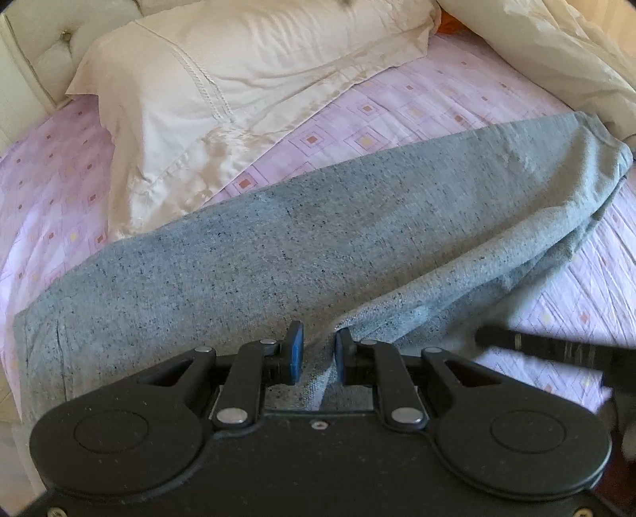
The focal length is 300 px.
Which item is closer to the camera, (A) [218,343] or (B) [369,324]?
(B) [369,324]

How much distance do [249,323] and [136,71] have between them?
29.8cm

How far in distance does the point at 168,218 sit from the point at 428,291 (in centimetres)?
24.8

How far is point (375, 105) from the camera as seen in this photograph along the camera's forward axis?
32.8 centimetres

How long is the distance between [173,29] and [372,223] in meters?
0.36

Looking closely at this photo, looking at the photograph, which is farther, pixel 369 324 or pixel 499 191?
pixel 499 191

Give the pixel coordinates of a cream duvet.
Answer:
(556, 47)

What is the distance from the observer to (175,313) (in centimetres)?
21.9

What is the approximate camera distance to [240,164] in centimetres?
29.5

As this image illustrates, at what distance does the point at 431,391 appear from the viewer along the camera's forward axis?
3.21 inches

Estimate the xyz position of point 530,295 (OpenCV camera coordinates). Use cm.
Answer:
(17.9, 2.8, 20.9)

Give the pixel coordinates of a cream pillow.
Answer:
[238,79]

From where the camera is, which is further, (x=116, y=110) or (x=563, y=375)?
(x=116, y=110)

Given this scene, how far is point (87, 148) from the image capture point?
362 millimetres

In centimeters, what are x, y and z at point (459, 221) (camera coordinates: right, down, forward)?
(12.1, -3.7, 24.2)

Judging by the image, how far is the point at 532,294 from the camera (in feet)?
0.69

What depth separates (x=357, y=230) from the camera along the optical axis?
242mm

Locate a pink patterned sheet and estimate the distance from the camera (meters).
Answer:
[437,103], 0.329 meters

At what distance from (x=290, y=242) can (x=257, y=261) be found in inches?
1.20

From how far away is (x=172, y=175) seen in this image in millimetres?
283
